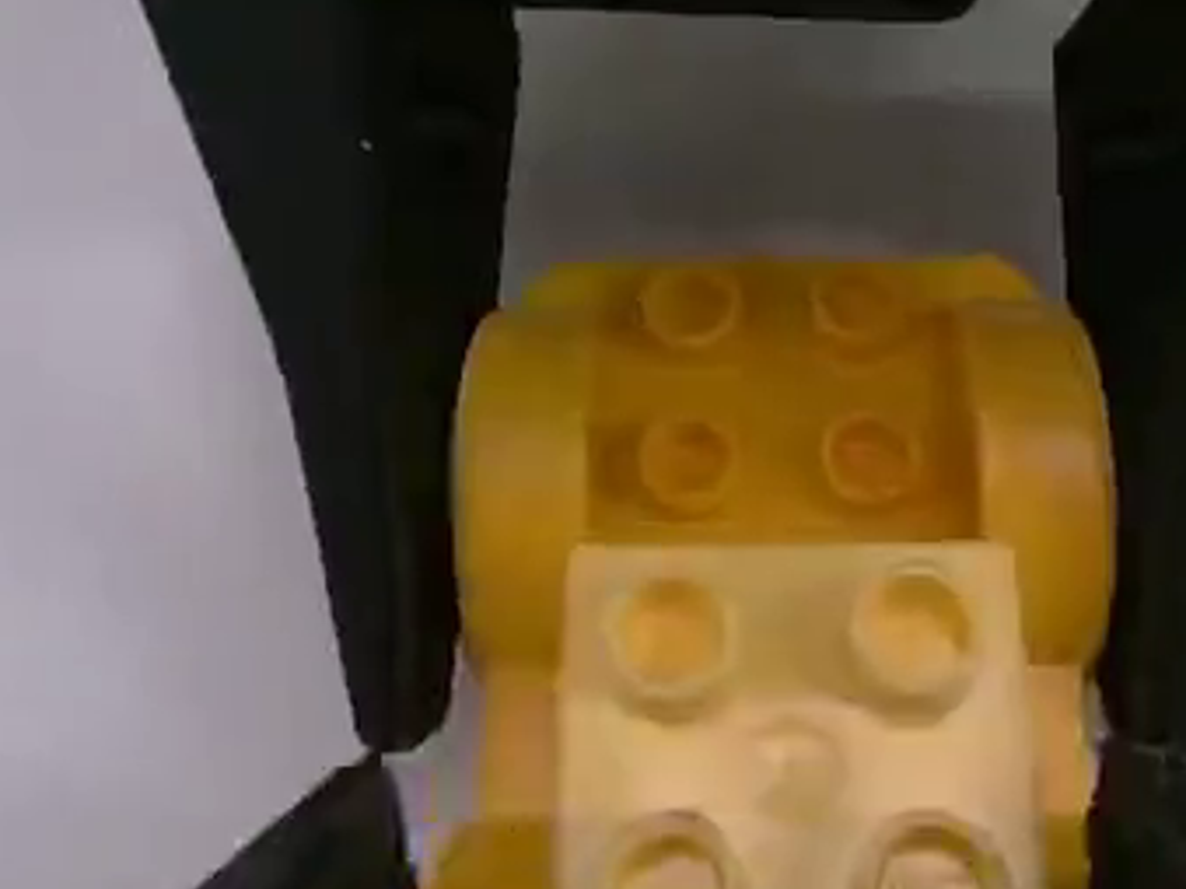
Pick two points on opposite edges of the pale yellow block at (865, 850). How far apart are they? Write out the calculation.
True size: about 3.2 cm
Edge pixels: (558, 850), (1044, 850)
Apparent size = 1044 - 558 = 486 px
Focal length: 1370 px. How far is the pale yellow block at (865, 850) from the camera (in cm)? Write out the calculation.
Depth = focal length * true size / apparent size = 1370 * 3.2 / 486 = 9.0 cm
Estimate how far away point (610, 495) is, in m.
0.111
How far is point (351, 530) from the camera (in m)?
0.109
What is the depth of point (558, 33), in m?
0.177
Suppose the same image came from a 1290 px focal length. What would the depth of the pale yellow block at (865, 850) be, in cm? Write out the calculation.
Depth = focal length * true size / apparent size = 1290 * 3.2 / 486 = 8.5 cm
